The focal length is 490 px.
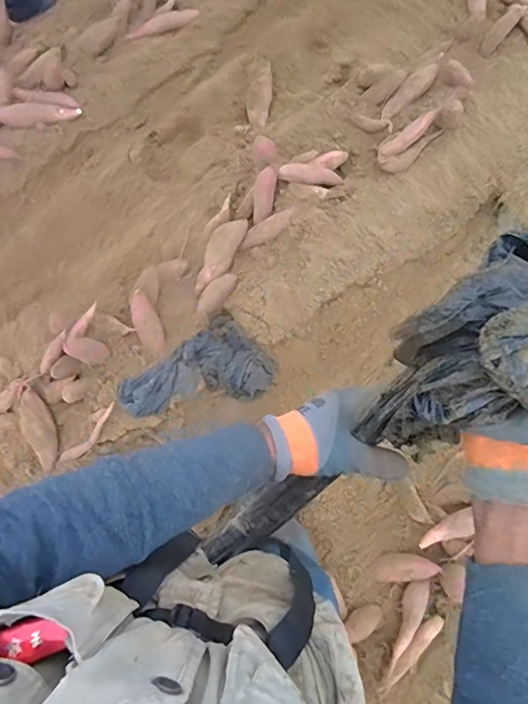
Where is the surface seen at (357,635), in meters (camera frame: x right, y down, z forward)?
(0.262, 0.792, 1.359)

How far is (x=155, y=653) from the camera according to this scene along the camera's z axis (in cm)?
30.8

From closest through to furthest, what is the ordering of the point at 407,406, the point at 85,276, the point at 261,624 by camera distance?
the point at 407,406
the point at 261,624
the point at 85,276

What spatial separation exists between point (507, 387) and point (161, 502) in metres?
0.281

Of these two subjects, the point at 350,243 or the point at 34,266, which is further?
the point at 34,266

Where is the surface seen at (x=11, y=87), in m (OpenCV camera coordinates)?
(-0.920, -0.966, 1.781)

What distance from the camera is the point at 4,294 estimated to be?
173.1 cm

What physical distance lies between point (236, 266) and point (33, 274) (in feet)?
2.390

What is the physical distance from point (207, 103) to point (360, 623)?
1.819 meters

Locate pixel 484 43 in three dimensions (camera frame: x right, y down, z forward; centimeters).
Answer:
(82.3, -115.2, 180.5)

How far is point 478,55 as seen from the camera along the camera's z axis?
70.85 inches

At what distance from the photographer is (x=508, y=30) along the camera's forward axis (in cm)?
179.8

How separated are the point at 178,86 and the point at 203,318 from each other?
95.1cm

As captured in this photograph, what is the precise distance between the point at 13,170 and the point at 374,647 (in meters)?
1.954

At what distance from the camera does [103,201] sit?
179.5 centimetres

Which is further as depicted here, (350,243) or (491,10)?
(491,10)

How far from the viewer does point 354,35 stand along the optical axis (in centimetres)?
195.8

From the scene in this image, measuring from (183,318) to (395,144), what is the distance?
0.920 meters

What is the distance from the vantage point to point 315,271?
1.549 m

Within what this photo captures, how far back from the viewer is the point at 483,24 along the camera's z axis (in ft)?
5.984

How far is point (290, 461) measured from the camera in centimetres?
45.9

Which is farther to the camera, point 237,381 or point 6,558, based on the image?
point 237,381

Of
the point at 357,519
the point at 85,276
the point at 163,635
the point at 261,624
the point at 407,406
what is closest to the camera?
the point at 163,635
